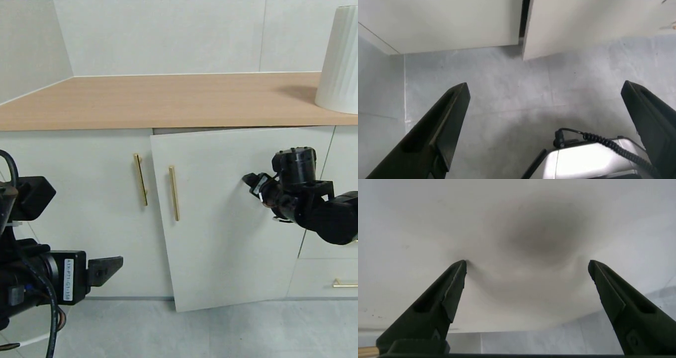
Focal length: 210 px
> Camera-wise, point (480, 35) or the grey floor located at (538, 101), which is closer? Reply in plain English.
I'd say point (480, 35).
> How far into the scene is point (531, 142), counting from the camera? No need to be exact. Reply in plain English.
About 78 cm from the camera.
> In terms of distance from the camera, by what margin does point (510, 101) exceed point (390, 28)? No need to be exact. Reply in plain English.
26 cm behind.
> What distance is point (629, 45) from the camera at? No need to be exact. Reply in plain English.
Somewhere near 91 cm.
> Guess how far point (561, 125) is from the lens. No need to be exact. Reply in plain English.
Point (561, 125) sits about 81 cm away.
